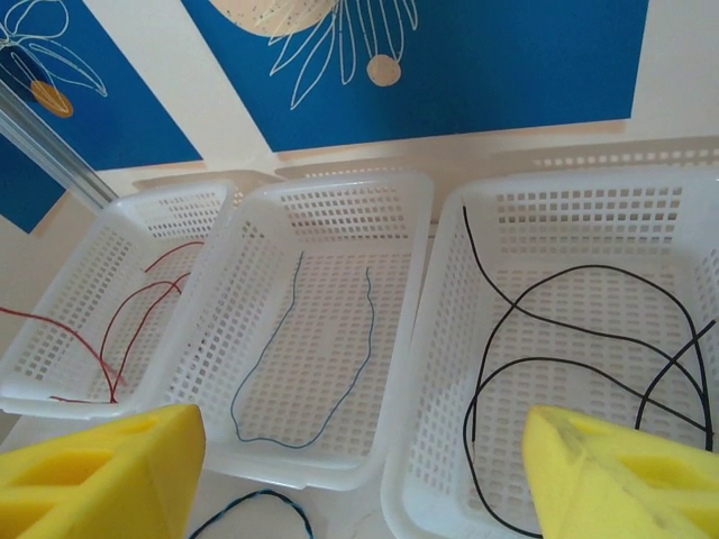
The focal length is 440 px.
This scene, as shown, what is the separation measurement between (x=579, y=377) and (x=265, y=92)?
454 millimetres

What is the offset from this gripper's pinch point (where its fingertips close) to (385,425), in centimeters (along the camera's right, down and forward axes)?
(2.1, 8.9, 25.3)

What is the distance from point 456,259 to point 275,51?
0.957 feet

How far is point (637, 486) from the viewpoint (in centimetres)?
6.2

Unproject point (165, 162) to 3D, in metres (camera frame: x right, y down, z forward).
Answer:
(-0.297, -0.167, 0.682)

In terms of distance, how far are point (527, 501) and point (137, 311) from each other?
593 millimetres

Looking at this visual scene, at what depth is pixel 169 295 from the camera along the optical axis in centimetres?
67.9

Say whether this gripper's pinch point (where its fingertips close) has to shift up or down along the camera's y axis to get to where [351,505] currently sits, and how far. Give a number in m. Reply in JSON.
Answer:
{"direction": "down", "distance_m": 0.192}

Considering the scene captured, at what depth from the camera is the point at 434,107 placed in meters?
0.470

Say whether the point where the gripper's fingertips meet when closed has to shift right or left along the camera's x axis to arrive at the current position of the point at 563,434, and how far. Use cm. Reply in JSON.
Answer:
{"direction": "right", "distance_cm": 3.5}

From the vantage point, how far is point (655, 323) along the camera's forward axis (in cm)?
41.4

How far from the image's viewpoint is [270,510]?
441mm

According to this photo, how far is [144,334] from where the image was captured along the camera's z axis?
64.9 cm

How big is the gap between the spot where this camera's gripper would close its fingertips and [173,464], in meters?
0.038

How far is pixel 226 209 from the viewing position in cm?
60.1

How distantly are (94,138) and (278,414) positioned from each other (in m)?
0.520

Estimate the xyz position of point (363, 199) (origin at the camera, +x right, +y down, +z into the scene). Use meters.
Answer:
(0.008, -0.088, 0.552)

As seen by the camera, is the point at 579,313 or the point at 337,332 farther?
the point at 337,332

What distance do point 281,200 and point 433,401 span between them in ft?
1.116

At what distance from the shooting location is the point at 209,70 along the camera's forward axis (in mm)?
511

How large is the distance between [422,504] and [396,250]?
12.49 inches

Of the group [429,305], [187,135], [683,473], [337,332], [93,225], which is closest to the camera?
[683,473]

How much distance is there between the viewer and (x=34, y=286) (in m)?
0.708

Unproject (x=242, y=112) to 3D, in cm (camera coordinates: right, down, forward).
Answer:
(-14.5, -19.7, 55.3)

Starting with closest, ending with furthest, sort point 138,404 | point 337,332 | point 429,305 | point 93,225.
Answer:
1. point 429,305
2. point 138,404
3. point 337,332
4. point 93,225

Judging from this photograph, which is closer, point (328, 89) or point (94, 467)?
point (94, 467)
